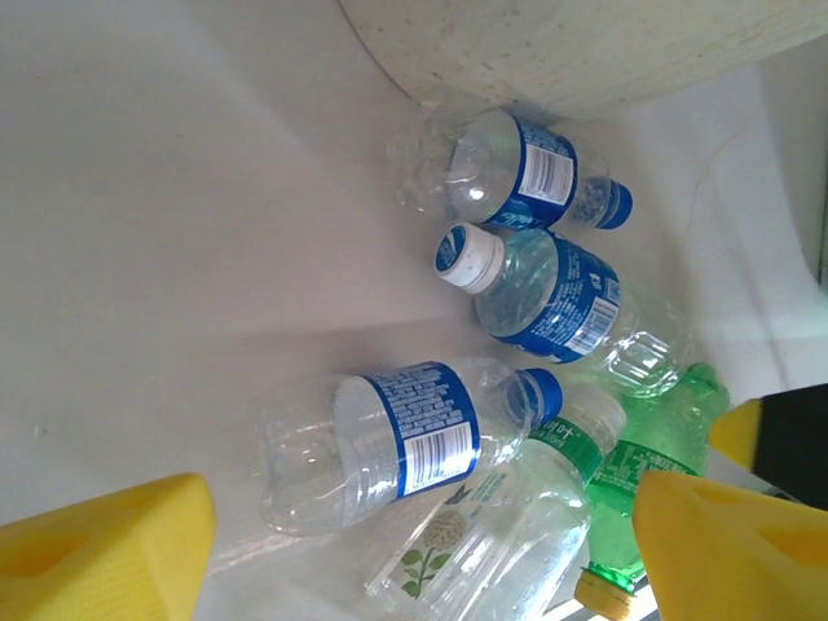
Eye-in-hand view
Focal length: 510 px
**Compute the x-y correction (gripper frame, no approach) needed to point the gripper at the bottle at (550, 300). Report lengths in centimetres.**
6.2 to the right / 2.9 down

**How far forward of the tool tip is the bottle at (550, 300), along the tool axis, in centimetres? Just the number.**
15.0

